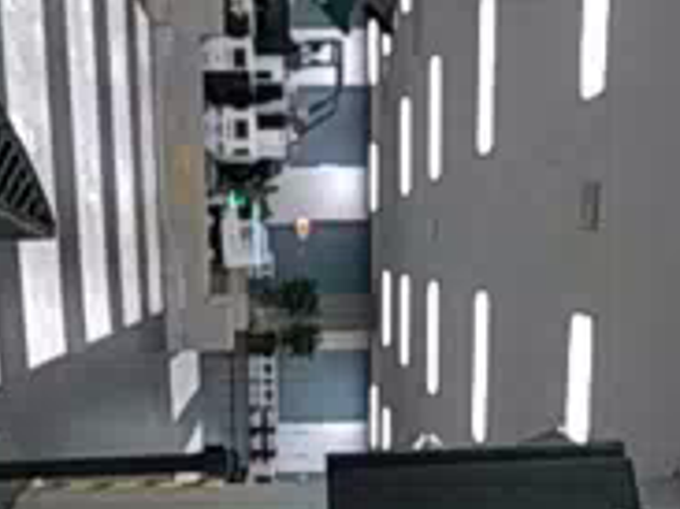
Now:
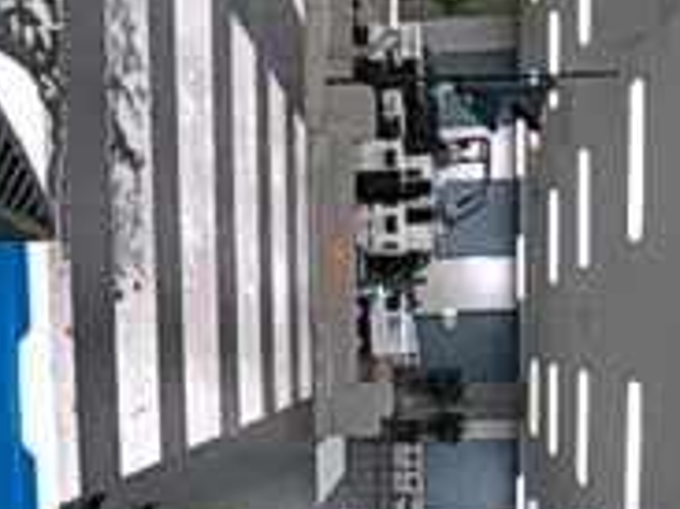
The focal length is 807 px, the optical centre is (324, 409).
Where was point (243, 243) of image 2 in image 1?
[82, 145]
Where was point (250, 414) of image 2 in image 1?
[97, 330]
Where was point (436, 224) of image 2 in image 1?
[288, 131]
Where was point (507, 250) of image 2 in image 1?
[359, 159]
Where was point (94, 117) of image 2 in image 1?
out of view
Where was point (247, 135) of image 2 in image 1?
[81, 24]
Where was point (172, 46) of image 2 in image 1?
out of view
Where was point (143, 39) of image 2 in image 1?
out of view
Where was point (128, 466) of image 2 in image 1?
out of view
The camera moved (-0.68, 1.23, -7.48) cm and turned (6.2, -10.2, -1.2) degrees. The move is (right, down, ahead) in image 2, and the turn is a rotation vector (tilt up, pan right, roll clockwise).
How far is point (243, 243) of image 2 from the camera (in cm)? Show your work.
Match in image 1: (82, 145)
Lens distortion: small
With the camera's turn undone = (82, 145) rotated by (-6.2, 10.2, 1.2) degrees = (241, 243)
Disparity in x = 241 − 243 = -2 px, too small to triangulate
Estimated depth ≈ 452.9 cm
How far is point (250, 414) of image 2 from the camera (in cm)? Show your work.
Match in image 1: (97, 330)
Lens distortion: small
With the camera's turn undone = (97, 330) rotated by (-6.2, 10.2, 1.2) degrees = (248, 416)
Disparity in x = 248 − 250 = -2 px, too small to triangulate
Estimated depth ≈ 474.7 cm
